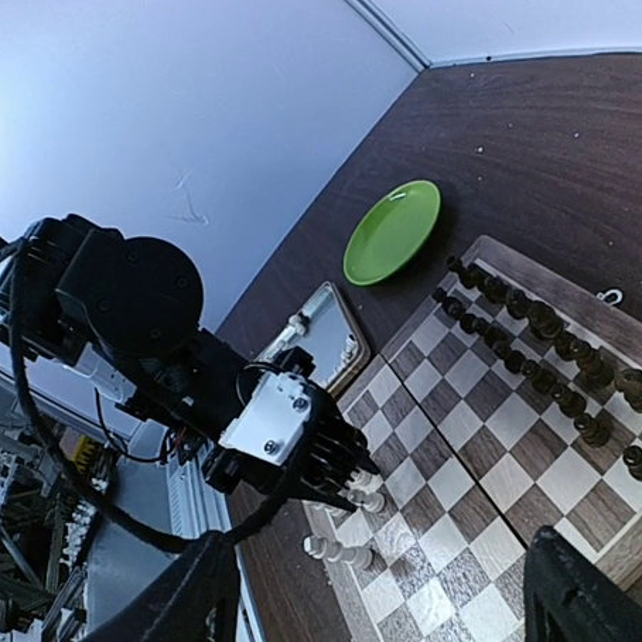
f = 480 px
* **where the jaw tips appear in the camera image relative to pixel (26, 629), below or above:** above
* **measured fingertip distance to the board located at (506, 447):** 21.7 cm
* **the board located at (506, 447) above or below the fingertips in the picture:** above
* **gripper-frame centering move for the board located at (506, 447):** right: 8.4 cm, then down: 11.5 cm
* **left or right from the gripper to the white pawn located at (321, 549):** left
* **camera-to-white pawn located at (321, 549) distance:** 28.9 cm
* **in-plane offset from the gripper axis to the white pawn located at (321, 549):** left: 3.5 cm, then down: 18.2 cm
